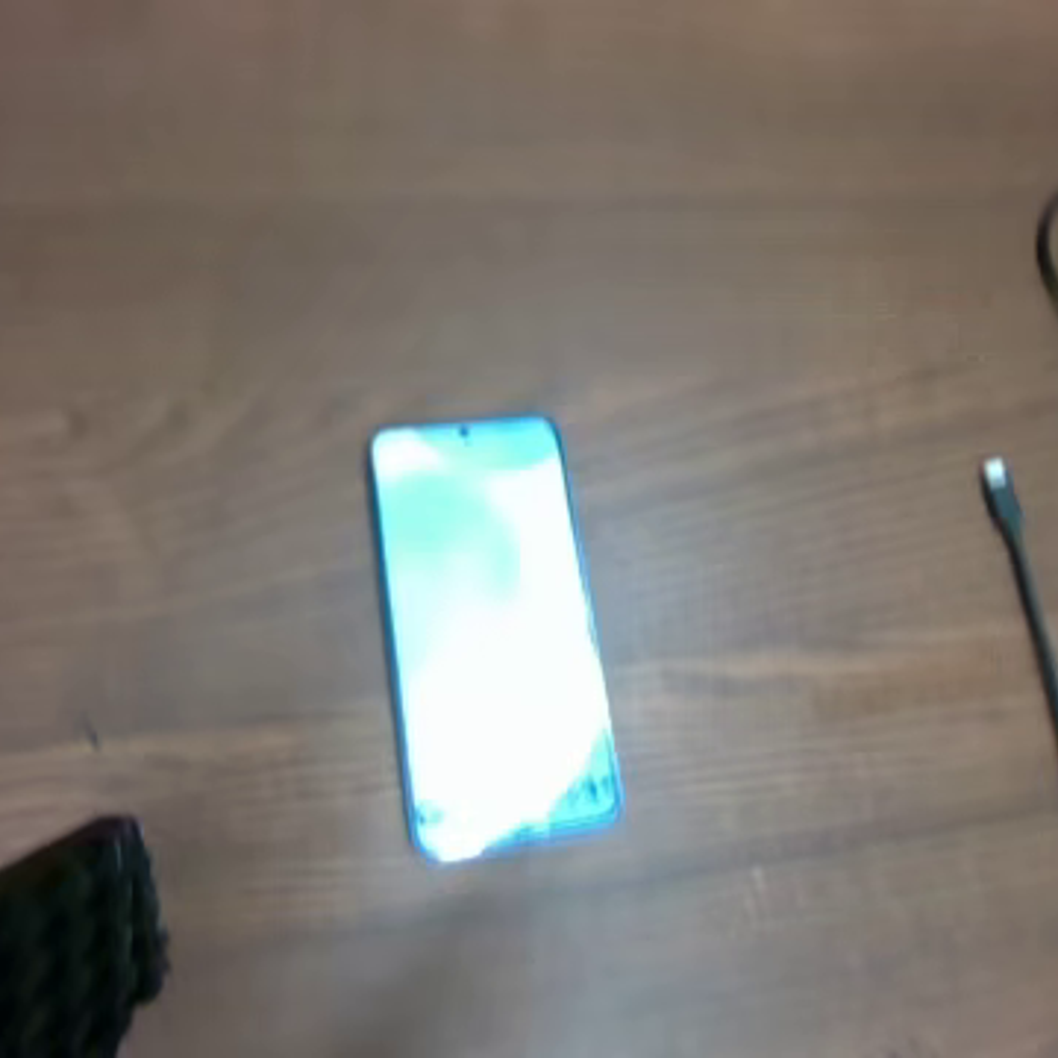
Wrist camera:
Determine whether the phone @ (501, 689) is wider than 48mm.
(A) Yes (B) No

(A)

What's the real length of the phone @ (501, 689), longest dimension?
(A) 159mm (B) 301mm (C) 569mm

(A)

What's the distance to the phone @ (501, 689) from the camera position?
(A) 224mm (B) 351mm

(B)

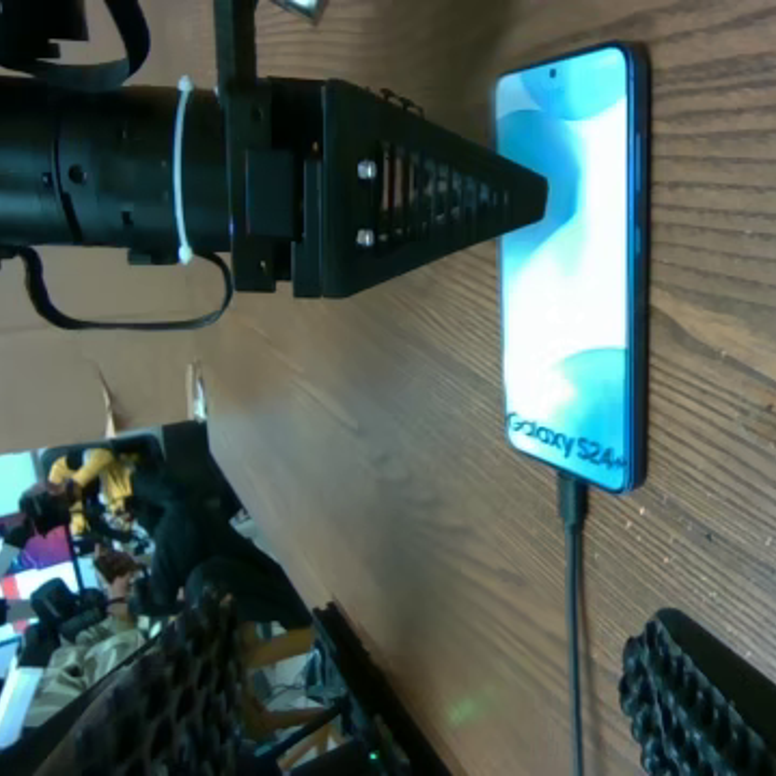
What's the distance to the phone @ (570, 100) from the camera position?
(A) 247mm (B) 40mm (C) 134mm (D) 73mm

(A)

